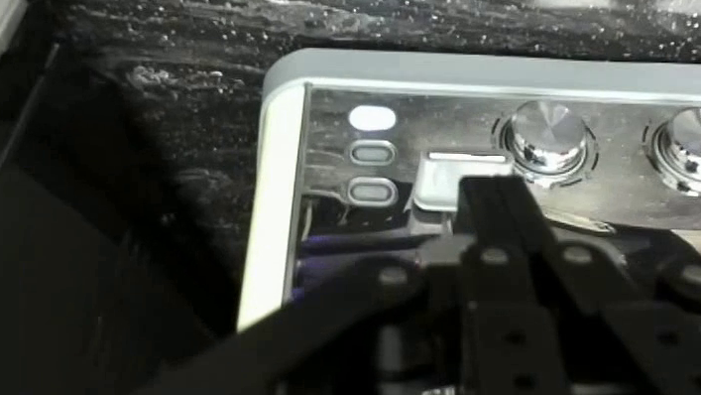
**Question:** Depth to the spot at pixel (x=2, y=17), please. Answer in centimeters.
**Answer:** about 24.9 cm

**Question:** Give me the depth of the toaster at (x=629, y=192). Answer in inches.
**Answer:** about 10.3 in

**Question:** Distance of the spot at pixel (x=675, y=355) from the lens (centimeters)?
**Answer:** about 9.4 cm

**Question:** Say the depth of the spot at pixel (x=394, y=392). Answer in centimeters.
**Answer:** about 12.6 cm

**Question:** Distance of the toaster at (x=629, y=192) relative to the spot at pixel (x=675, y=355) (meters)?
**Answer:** about 0.179 m

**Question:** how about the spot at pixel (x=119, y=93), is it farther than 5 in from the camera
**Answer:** yes

